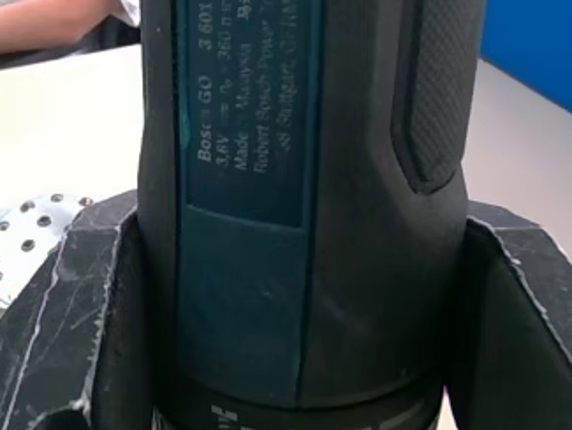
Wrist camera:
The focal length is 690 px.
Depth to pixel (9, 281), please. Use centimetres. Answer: About 24.3cm.
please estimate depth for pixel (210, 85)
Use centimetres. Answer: About 6.2cm.
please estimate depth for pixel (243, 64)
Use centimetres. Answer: About 6.0cm.
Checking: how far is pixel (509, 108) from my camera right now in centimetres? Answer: About 56.9cm.
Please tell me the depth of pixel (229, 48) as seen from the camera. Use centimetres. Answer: About 6.0cm.
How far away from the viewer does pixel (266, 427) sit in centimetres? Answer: About 7.6cm.
